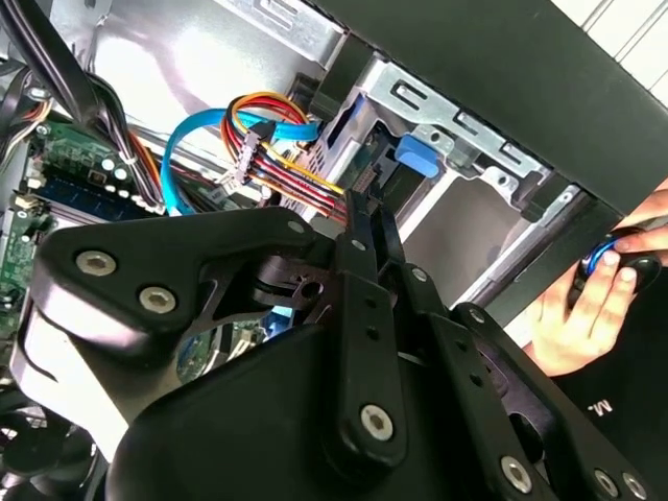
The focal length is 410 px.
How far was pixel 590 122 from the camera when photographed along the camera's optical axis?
0.139 m

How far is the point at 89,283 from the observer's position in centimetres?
6.6

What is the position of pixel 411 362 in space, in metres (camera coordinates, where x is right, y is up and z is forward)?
(0.018, -0.026, 0.093)

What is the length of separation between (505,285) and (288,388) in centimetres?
13.7

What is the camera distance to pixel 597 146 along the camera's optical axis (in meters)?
0.144

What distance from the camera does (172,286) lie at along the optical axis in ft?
0.242

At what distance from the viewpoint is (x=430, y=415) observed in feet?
0.262

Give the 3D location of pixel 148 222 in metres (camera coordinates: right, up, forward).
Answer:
(-0.038, 0.005, 0.086)

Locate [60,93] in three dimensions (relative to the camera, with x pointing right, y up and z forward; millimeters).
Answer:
(-113, 64, 169)

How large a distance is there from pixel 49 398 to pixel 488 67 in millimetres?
139

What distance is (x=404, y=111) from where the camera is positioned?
0.134 m

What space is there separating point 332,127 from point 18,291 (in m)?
0.315

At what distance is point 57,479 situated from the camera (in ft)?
1.029

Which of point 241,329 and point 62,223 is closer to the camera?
point 62,223

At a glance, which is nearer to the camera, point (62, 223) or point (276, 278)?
point (276, 278)

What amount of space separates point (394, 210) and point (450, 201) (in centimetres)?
10.1

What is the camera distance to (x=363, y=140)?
0.534 feet

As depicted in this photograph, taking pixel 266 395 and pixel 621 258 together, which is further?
pixel 621 258

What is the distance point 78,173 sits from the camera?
29.0 cm

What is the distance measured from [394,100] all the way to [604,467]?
0.358ft

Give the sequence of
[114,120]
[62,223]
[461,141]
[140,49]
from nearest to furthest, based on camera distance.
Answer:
[461,141]
[114,120]
[140,49]
[62,223]

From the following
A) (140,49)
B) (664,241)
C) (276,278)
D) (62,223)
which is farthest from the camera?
(664,241)

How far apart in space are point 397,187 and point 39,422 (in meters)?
0.358
